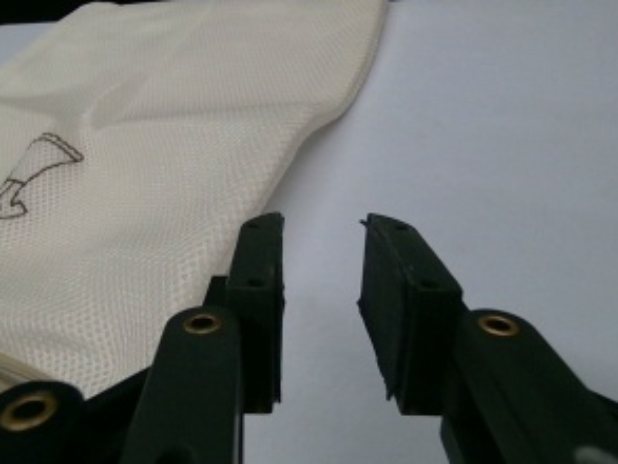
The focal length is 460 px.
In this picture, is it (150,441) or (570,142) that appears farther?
(570,142)

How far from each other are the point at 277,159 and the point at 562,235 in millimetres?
138

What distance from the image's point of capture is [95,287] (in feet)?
0.715

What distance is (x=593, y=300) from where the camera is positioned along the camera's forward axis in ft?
0.615

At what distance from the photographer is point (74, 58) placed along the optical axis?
43.0cm

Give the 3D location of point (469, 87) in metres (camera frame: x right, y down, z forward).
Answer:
(0.100, -0.091, 0.293)

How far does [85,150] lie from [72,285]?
0.127 meters

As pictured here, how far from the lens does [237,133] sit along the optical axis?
26.4 cm

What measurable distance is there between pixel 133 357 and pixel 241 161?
0.375 feet

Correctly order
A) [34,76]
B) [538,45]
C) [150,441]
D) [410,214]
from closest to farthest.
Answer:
1. [150,441]
2. [410,214]
3. [538,45]
4. [34,76]

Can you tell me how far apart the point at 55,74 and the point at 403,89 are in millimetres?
321

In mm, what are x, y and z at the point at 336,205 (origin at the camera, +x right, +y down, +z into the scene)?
(14, -14, 244)

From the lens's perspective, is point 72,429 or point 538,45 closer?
point 72,429

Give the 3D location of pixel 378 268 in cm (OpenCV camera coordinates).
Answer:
(1.4, 0.8, 9.7)

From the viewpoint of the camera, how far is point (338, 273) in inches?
8.50

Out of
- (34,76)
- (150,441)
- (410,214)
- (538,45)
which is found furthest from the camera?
(34,76)

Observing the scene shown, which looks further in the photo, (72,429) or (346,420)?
(346,420)

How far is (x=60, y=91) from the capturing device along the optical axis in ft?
1.287

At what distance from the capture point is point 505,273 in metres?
0.202

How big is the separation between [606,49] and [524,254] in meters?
0.178

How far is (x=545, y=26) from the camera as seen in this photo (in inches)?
12.78

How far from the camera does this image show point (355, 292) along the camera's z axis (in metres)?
0.207

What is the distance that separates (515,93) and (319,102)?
0.117m
